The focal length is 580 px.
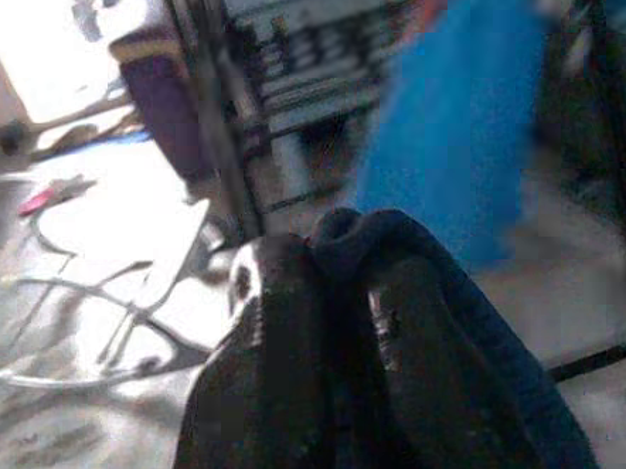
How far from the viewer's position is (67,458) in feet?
3.258

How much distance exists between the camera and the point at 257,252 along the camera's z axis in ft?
0.270

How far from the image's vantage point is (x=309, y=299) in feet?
0.235

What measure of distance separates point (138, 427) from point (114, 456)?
2.49 inches

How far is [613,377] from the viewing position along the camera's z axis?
92.6 centimetres

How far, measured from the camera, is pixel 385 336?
2.60 inches

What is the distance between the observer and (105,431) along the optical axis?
1022 mm

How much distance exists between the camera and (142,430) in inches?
39.75

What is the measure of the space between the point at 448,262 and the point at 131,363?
3.778 feet

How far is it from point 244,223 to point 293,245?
2.429ft

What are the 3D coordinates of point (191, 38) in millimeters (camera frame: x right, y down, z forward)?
(-160, -258, 753)

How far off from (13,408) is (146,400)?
0.285 metres

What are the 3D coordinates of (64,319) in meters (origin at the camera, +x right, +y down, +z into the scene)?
(-0.572, 0.196, 1.300)

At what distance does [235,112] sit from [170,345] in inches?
20.12

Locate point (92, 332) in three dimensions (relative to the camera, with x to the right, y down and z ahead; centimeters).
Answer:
(-48.5, 21.6, 124.6)

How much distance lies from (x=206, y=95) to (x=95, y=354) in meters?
0.690

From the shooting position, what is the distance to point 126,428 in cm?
101.9

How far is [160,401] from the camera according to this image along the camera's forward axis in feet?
3.460
